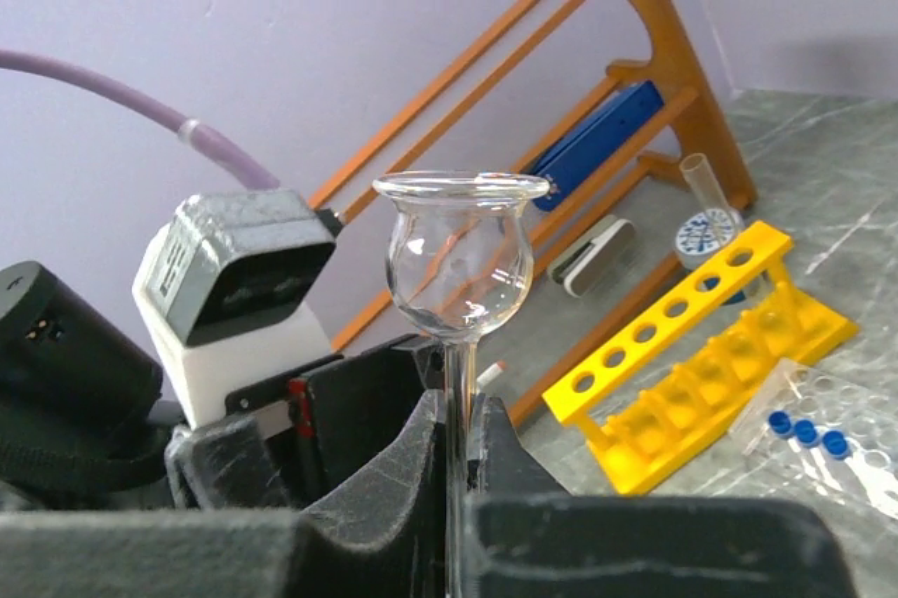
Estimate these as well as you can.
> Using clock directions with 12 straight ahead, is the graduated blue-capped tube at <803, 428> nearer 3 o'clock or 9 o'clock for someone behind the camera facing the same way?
3 o'clock
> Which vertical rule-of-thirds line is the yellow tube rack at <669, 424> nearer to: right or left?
right
